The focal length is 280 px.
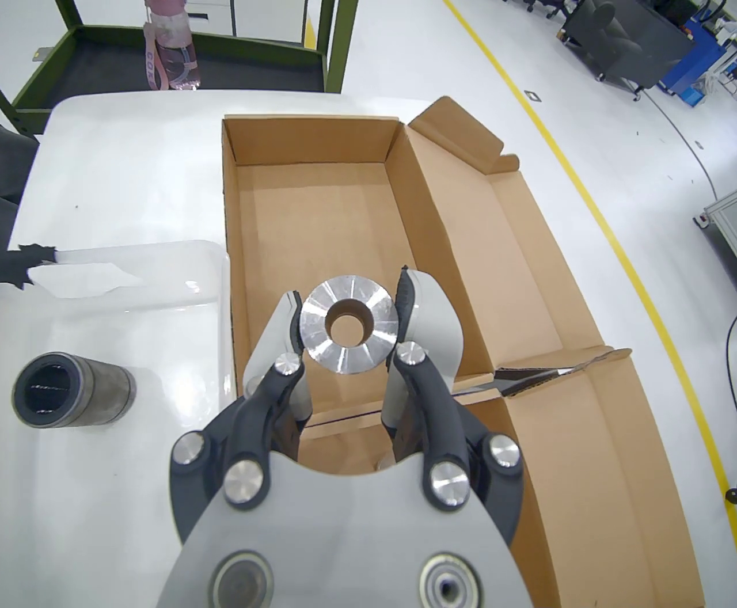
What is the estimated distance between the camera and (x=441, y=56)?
5.810ft

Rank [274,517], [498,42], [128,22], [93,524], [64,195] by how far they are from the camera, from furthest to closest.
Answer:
[498,42] > [128,22] > [64,195] > [93,524] > [274,517]

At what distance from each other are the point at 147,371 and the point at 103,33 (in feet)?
3.072

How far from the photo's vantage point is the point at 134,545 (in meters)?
0.203

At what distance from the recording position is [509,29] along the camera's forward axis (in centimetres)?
230.2

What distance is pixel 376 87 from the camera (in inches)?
57.48

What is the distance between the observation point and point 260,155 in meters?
0.342

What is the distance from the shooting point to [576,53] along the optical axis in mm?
2528

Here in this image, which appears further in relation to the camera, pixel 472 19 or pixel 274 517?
pixel 472 19

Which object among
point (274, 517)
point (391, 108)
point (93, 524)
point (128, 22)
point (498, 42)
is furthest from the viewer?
point (498, 42)

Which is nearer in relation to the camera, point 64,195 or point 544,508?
point 544,508

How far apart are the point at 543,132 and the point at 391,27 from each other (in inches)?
49.30

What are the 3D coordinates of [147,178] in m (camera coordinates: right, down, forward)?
(-0.258, -0.141, 0.325)

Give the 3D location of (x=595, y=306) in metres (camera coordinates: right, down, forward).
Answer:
(1.091, 0.061, 1.208)

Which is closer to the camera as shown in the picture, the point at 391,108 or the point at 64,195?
the point at 64,195

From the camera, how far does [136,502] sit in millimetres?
214

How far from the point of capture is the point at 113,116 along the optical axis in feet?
1.145

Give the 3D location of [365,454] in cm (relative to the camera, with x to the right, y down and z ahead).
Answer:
(0.6, 15.2, 25.6)

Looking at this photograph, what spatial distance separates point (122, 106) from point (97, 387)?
1.285 ft

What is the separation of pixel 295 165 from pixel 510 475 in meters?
0.390

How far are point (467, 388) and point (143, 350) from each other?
30.2 cm

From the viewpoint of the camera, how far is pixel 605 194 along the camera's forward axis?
62.80 inches

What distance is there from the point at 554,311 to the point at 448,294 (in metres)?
0.209
